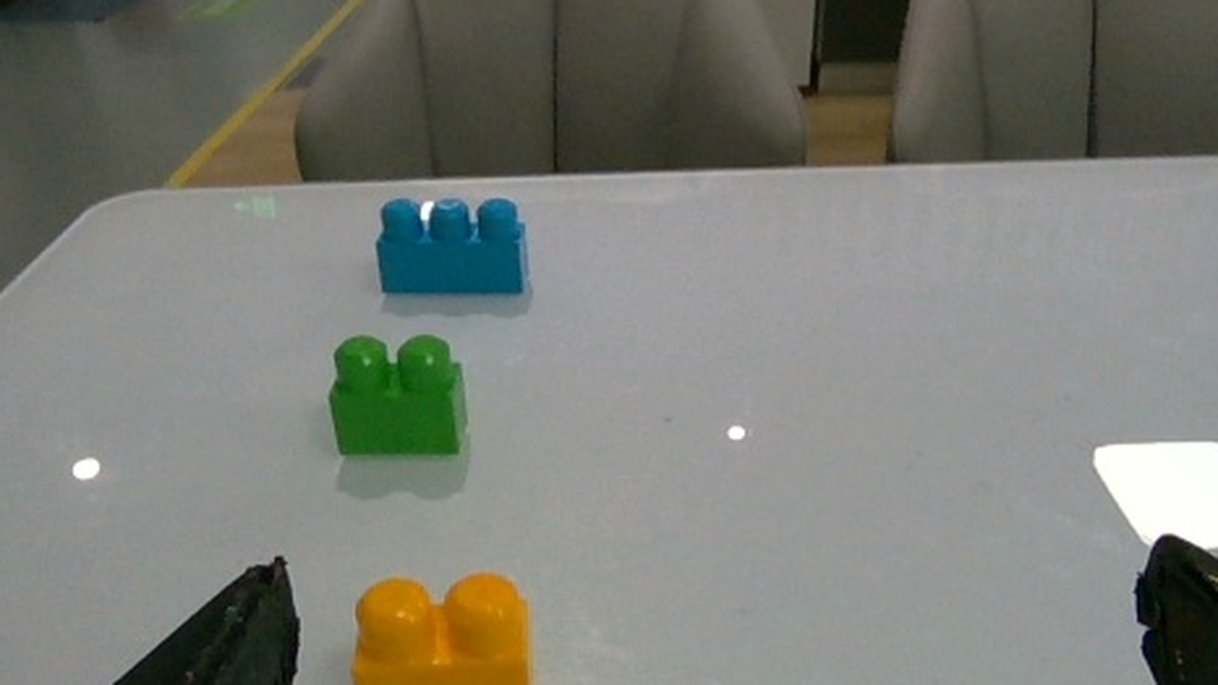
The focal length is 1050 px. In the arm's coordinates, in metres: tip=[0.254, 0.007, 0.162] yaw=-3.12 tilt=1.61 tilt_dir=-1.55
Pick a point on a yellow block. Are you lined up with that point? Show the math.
Yellow block: at (445, 652)
Spot straight below the gripper: below the picture
Gap right in the picture ≈ -0.057 m
Gap up in the picture ≈ 0.198 m
Picture right, in the arm's axes = (cos(yaw), sin(yaw)) = (cos(-3.12), sin(-3.12)) = (-1.000, -0.022)
Picture up, in the arm's axes = (-sin(yaw), cos(yaw)) = (0.022, -1.000)
Move = gap right × picture right + gap up × picture up = -0.057 × (-1.000, -0.022) + 0.198 × (0.022, -1.000) = (0.061, -0.197) m
New position = tip + move = (0.254, 0.007) + (0.061, -0.197) = (0.315, -0.190) m
Length of the move = √(0.061² + (-0.197)²) = 0.206 m
Lined up (within 0.02 m)? 0.206 ≥ 0.02, so no
